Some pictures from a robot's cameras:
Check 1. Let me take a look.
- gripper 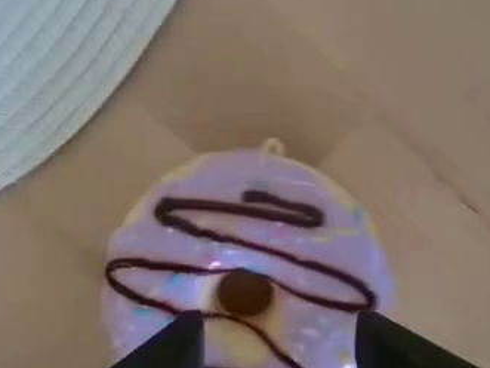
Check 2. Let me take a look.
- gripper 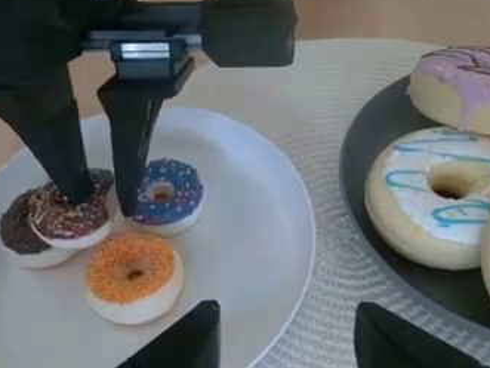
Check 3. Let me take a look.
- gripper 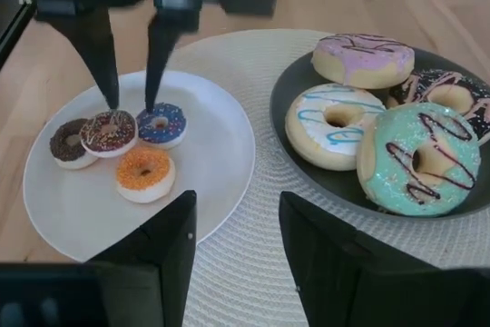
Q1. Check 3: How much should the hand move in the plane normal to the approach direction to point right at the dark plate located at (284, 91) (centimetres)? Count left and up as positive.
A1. (-5.7, +2.2)

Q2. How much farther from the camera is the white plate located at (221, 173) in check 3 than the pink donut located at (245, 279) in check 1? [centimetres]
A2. 12.2

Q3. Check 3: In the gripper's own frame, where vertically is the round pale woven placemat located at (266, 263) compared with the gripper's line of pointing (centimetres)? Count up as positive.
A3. -8.2

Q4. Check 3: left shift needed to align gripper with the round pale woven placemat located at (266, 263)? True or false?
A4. False

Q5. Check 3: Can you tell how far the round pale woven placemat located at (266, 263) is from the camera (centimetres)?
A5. 20.4

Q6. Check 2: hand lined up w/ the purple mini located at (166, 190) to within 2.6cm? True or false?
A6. False

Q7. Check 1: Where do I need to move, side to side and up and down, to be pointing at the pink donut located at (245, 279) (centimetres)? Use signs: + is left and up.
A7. (+1.0, +0.8)

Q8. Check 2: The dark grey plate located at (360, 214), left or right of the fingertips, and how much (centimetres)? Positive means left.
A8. -5.0

